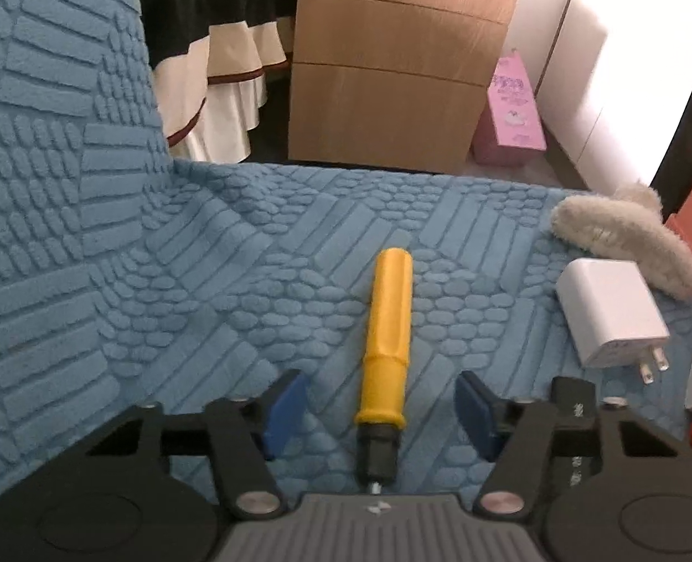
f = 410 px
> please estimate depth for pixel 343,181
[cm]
27.0 cm.
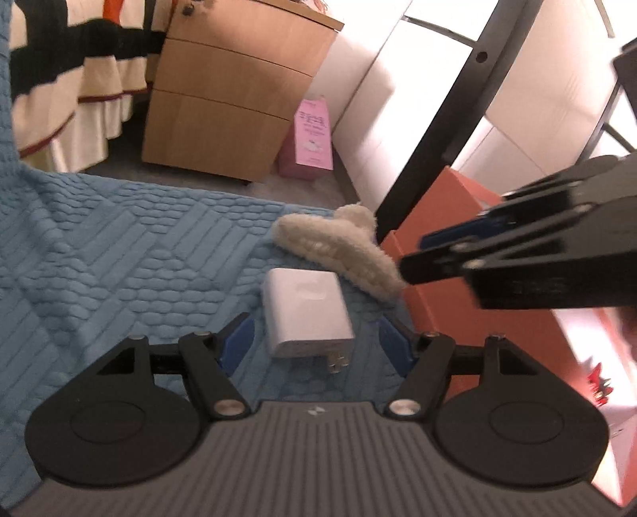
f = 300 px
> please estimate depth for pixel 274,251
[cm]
24.4 cm.
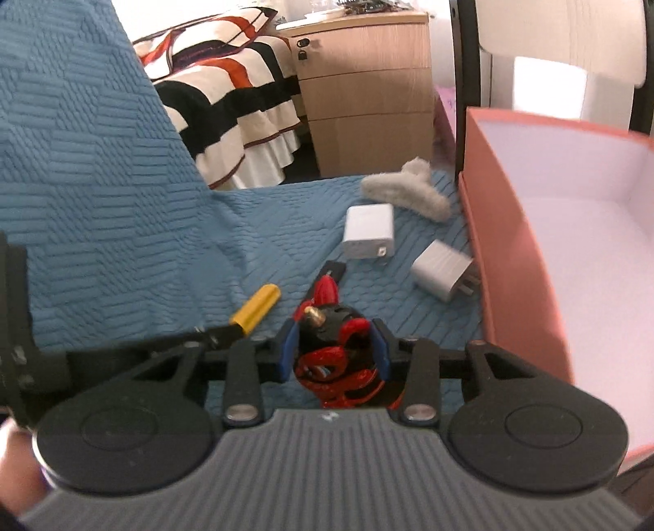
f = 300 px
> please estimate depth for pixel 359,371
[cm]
12.2 cm.
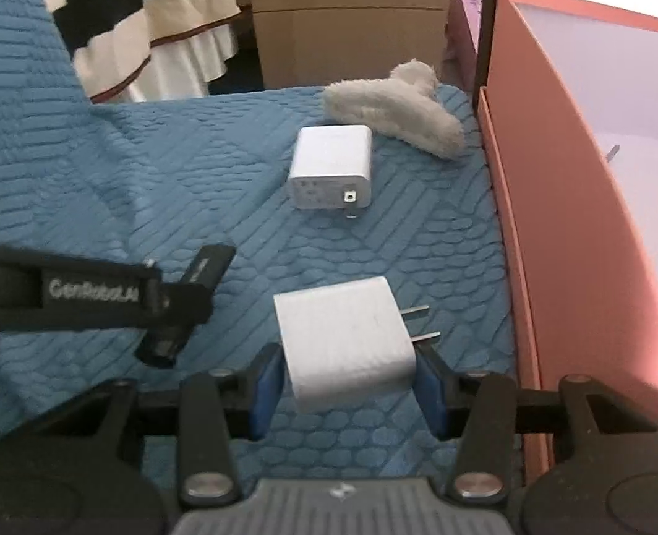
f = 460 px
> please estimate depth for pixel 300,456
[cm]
19.8 cm.
